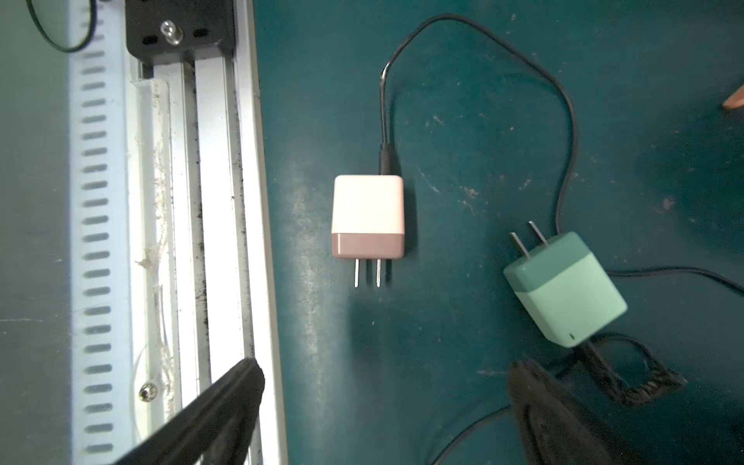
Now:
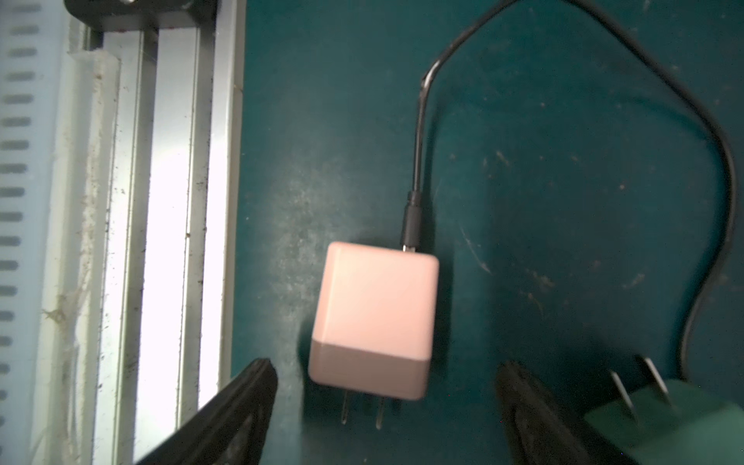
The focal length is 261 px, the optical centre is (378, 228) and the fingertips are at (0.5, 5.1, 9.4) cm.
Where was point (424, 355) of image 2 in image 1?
[399, 230]
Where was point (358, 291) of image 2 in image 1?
[356, 201]
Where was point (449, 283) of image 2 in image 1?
[413, 201]
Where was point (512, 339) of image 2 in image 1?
[456, 229]
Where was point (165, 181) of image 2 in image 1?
[211, 164]
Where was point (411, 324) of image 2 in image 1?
[389, 214]
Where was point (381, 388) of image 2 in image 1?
[377, 250]
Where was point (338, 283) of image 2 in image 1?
[342, 197]
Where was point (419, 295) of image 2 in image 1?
[392, 198]
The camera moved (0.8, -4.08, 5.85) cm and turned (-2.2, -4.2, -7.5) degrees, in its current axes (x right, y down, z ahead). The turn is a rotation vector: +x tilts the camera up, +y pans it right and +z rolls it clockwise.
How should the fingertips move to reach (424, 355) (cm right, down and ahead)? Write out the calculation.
Match in image 1: (399, 230)
Lens distortion: small
With the camera's turn undone = (399, 230) rotated by (2.2, 4.2, 7.5) degrees = (419, 224)
Parallax in y = 224 - 355 = -131 px
Pixels from centre = 224 - 228 = -4 px
Depth = (focal length * move down - pixels from centre * move ahead) / parallax = (261 * (-4.08) - (-4) * 5.85) / (-131) = (-1064.88 - (-23.4)) / (-131) = -1041.48 / (-131) = 8.0 cm
Right of the camera ~ 1.4 cm
Down from the camera ~ 3.6 cm
From the fingertips = (right, down, depth) - fingertips = (1.4, 3.6, 8.0) - (0.5, 5.1, 9.4) = (0.9, -1.5, -1.4) cm
Between the fingers? no
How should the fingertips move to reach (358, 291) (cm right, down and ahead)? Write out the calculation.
Match in image 1: (356, 201)
Lens distortion: small
With the camera's turn undone = (356, 201) rotated by (2.2, 4.2, 7.5) degrees = (379, 190)
Parallax in y = 190 - 291 = -101 px
Pixels from centre = 190 - 228 = -38 px
Depth = (focal length * move down - pixels from centre * move ahead) / parallax = (261 * (-4.08) - (-38) * 5.85) / (-101) = (-1064.88 - (-222.3)) / (-101) = -842.58 / (-101) = 8.3 cm
Right of the camera = (x - centre x) * depth / focal length = (358 - 378) * 8.3 / 261 = -0.6 cm
Down from the camera = (y - centre y) * depth / focal length = (291 - 228) * 8.3 / 261 = 2.0 cm
From the fingertips = (right, down, depth) - fingertips = (-0.6, 2.0, 8.3) - (0.5, 5.1, 9.4) = (-1.1, -3.1, -1.1) cm
Between the fingers? no
